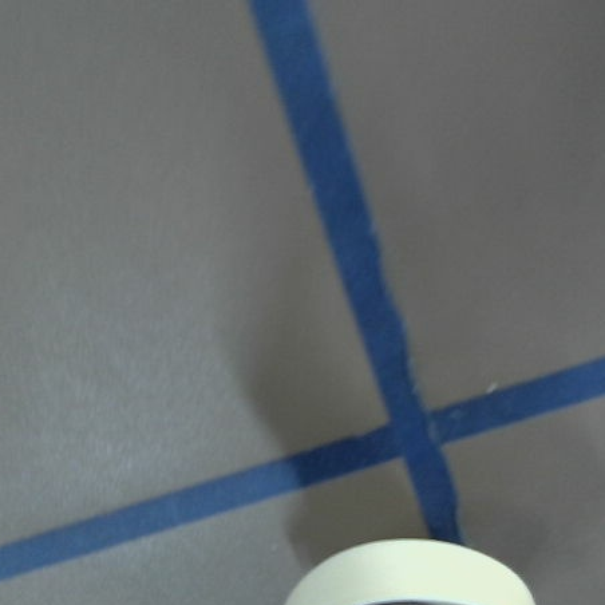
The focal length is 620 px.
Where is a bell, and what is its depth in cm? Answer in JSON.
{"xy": [403, 589], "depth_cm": 12.2}
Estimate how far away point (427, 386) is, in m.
0.153
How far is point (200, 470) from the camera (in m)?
0.161
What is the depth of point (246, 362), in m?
0.149
